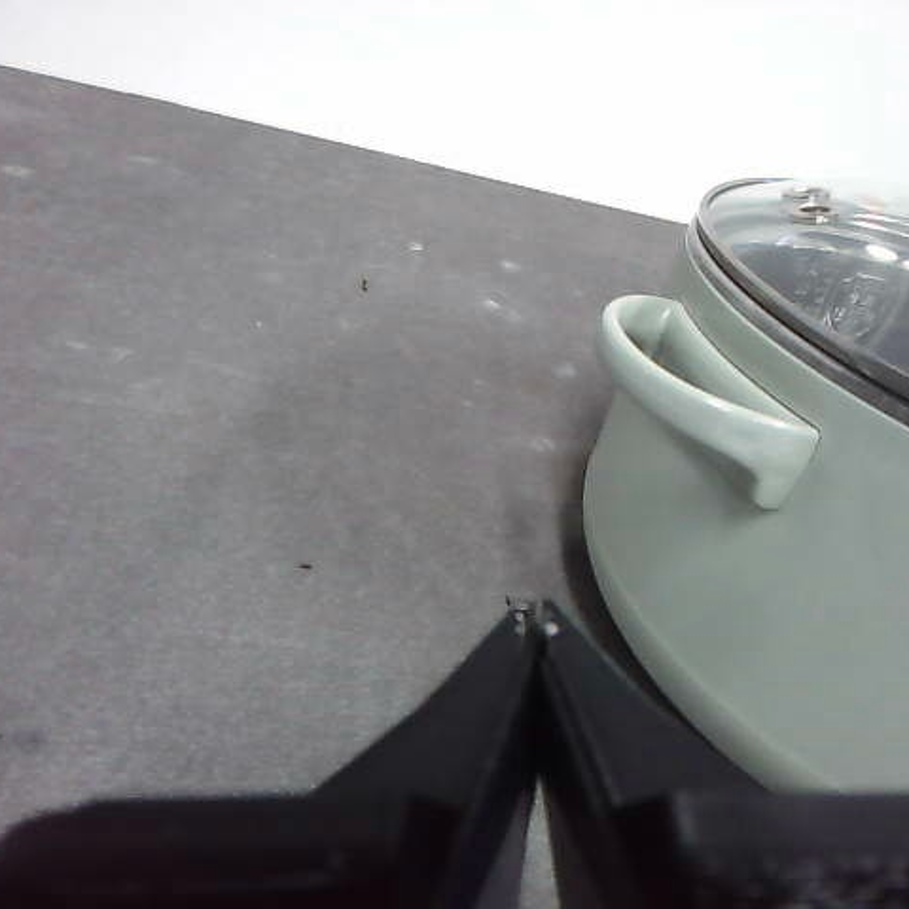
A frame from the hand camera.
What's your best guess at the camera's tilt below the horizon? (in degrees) 33 degrees.
